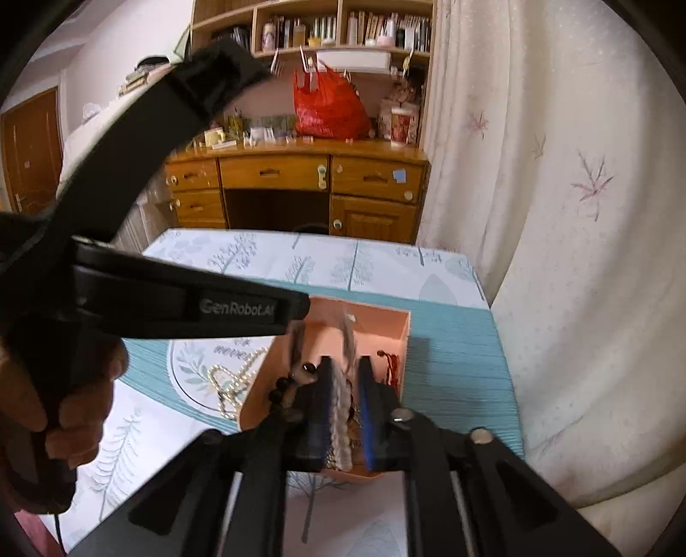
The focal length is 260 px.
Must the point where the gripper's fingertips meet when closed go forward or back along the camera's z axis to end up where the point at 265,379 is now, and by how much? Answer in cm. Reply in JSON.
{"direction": "forward", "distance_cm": 10.0}

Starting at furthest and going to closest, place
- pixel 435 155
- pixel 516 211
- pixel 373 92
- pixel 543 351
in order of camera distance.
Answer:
pixel 373 92, pixel 435 155, pixel 516 211, pixel 543 351

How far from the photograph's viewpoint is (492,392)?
0.833ft

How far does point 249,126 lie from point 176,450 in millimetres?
1622

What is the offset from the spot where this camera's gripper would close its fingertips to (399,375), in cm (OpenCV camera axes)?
(4.9, 3.6, 9.5)

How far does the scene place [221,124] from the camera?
117.3 centimetres

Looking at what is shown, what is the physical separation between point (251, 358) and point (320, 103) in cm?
99.2

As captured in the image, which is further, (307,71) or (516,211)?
(307,71)

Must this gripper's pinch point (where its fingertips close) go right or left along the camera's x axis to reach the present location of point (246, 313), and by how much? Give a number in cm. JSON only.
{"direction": "left", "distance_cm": 3.0}

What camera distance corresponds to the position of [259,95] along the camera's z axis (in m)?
1.125

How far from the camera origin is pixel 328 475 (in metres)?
0.183

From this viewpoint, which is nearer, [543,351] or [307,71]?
[543,351]

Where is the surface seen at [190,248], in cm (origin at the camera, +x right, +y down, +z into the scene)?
(-30.6, -9.3, 45.2)

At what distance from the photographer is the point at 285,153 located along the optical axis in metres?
0.872

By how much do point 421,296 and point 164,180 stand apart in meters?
1.380

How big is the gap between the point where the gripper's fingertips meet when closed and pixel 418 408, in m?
0.158

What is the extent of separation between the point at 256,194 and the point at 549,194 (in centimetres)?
130.3

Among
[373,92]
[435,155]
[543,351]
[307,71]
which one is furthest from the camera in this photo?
[373,92]

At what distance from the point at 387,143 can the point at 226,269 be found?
96.1cm

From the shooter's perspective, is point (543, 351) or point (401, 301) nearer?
point (543, 351)

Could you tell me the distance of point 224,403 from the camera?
237 millimetres

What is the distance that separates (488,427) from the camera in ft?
0.729

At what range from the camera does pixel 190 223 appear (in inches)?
45.33

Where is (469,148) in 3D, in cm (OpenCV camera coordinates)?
(28.5, -33.4, 47.8)

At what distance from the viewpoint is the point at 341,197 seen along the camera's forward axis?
958 mm

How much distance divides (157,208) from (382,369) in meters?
1.405

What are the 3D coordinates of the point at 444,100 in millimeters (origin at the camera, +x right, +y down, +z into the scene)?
(309, -599, 601)
